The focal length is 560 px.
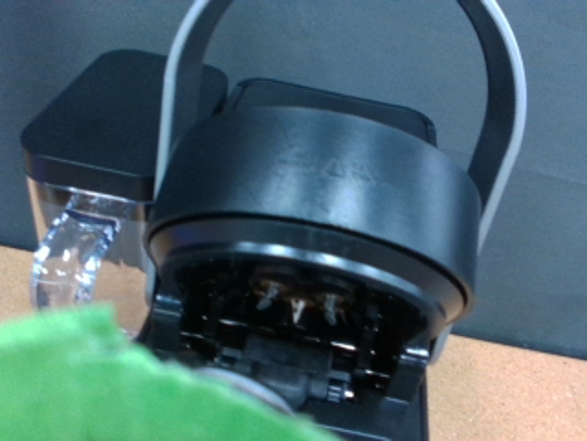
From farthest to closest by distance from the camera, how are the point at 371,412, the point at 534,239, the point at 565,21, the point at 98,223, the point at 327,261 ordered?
1. the point at 534,239
2. the point at 565,21
3. the point at 98,223
4. the point at 371,412
5. the point at 327,261

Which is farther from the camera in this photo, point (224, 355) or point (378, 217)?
point (224, 355)

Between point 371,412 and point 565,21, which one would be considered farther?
point 565,21

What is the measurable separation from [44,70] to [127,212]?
30.2 cm

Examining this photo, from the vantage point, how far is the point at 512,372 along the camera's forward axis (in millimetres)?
586

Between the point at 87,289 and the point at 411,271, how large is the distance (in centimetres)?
16.3

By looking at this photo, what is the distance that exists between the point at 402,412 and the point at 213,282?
0.09 metres

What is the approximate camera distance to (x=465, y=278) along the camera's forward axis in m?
0.16

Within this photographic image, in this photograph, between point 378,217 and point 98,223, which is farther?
point 98,223

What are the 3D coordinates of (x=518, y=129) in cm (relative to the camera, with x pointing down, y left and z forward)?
(-2.9, -6.9, 18.1)

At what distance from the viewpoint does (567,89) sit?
18.74 inches

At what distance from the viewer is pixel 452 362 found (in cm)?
58.4

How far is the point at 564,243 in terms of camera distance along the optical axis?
1.819ft

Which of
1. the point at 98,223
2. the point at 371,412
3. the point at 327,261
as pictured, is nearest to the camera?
the point at 327,261

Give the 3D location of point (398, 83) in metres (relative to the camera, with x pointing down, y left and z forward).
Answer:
(-0.117, -0.083, 0.485)

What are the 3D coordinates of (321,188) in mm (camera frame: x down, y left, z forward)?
(-8, -5, 142)

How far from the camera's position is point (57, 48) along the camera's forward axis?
483mm

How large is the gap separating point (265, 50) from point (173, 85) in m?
0.30

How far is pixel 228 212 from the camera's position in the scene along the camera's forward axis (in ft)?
0.47

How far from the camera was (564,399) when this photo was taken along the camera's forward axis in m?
0.57

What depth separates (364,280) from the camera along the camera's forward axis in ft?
0.48

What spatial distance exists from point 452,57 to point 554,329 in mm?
331

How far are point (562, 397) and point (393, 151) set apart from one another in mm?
523
